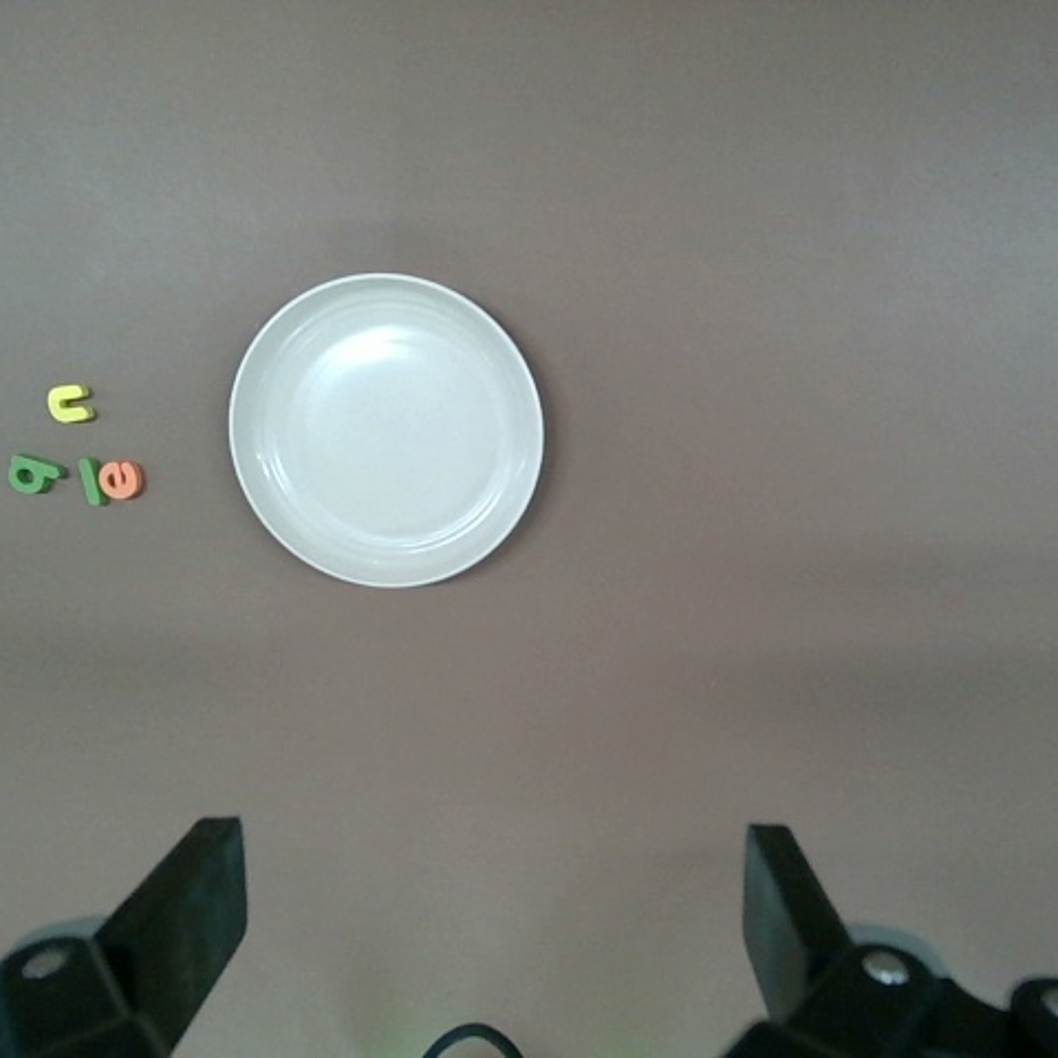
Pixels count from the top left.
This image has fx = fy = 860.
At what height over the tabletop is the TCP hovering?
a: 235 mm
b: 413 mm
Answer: b: 413 mm
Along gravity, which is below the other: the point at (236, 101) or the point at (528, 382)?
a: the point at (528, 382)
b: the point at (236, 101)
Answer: b: the point at (236, 101)
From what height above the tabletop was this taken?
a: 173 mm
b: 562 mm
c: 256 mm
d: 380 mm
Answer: b: 562 mm
